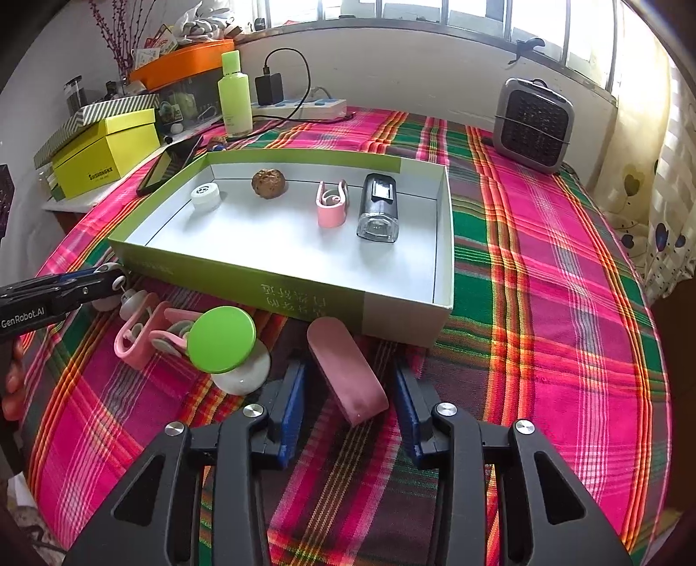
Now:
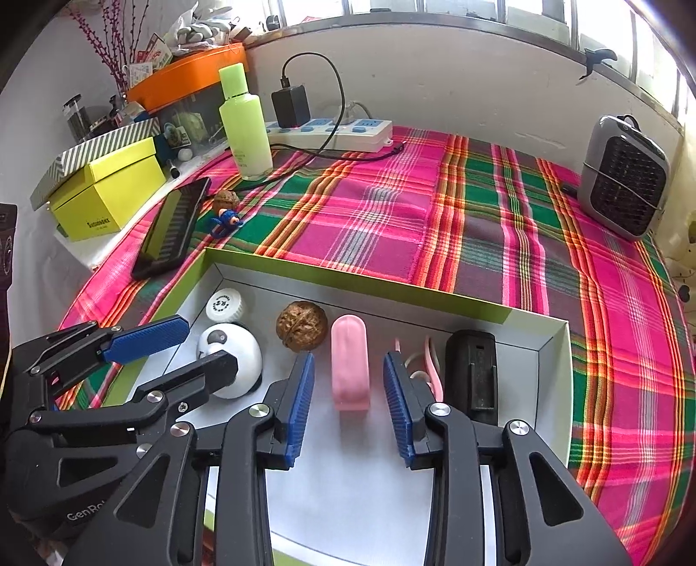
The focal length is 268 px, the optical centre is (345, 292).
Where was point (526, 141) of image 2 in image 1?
[460, 117]
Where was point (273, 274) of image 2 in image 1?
[251, 163]
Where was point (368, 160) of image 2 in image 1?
[325, 123]
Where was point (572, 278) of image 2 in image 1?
[472, 176]
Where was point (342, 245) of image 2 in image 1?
hidden
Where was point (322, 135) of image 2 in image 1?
[291, 108]
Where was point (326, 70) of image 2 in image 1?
[298, 64]
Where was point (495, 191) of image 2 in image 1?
[419, 137]
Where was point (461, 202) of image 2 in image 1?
[389, 141]
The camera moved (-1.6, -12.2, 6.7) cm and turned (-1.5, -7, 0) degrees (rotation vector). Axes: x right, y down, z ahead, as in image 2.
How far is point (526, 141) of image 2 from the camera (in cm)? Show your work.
Same point in image 1: (460, 117)
Lens distortion: too large to triangulate
Estimated depth ≈ 34.5 cm
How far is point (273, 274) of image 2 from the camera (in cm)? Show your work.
Same point in image 1: (251, 163)
Lens distortion: too large to triangulate
Estimated depth ≈ 16.8 cm
